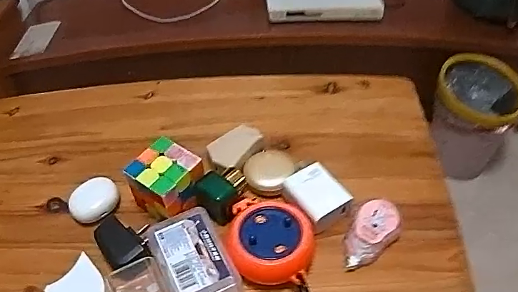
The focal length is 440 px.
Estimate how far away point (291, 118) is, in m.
0.501
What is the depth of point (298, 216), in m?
0.383
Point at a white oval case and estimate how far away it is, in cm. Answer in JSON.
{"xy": [92, 200], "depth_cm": 41.4}
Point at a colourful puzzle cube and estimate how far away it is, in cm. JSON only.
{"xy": [163, 175], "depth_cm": 38.8}
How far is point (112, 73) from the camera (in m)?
1.167
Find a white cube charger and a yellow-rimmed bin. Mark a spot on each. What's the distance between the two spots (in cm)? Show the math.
White cube charger: pixel (319, 195), depth: about 40.4 cm
Yellow-rimmed bin: pixel (479, 112), depth: about 107.7 cm
Gap in the image plane: about 58.8 cm
Depth gap = 107.7 - 40.4 = 67.3 cm
Straight-line distance = sqrt(gap in the image plane^2 + depth gap^2) = sqrt(58.8^2 + 67.3^2) = 89.4 cm
